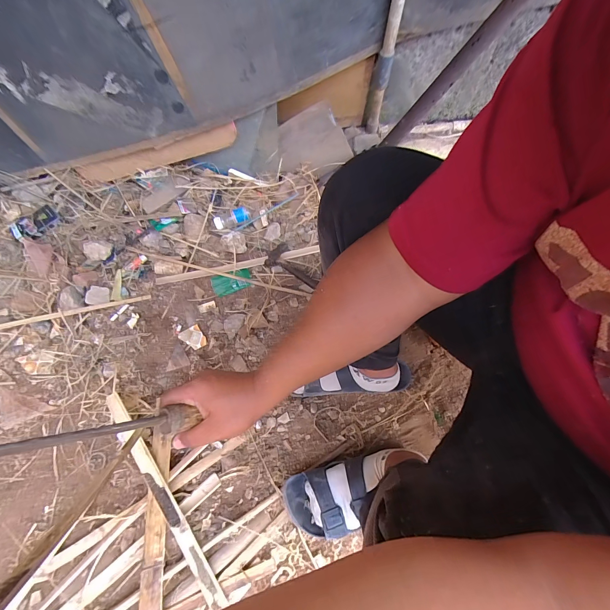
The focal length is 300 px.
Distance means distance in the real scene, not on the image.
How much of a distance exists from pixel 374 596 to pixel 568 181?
262 mm

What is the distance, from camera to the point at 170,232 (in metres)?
0.790

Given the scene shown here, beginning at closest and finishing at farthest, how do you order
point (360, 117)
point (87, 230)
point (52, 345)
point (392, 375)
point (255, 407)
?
point (255, 407)
point (392, 375)
point (52, 345)
point (87, 230)
point (360, 117)

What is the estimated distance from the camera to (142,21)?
1.761ft

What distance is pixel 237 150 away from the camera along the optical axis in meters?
0.805

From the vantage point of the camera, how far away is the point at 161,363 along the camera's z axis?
69.2 cm

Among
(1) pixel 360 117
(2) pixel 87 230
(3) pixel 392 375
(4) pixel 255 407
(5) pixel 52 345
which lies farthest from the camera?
(1) pixel 360 117

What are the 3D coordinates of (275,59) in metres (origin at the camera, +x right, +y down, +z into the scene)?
(-0.064, -0.525, 0.641)

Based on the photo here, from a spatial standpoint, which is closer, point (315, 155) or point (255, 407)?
point (255, 407)

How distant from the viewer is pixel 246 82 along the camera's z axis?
679mm

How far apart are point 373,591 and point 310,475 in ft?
1.504

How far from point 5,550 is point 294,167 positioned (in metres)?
1.055

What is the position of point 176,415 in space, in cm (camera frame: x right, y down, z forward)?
(-14.4, 12.3, 33.5)

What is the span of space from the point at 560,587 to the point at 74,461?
0.801 m

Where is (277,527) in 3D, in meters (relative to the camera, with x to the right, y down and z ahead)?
(-0.052, 0.413, 0.559)

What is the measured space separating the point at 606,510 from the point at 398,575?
0.686 ft

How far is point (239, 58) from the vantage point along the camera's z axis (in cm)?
63.1

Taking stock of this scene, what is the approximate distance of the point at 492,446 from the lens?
288mm

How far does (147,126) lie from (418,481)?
0.865m

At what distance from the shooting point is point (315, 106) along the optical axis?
77.4cm

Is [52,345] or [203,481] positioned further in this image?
[52,345]

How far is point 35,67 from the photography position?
60.3cm

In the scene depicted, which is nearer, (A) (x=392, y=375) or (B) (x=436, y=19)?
(A) (x=392, y=375)
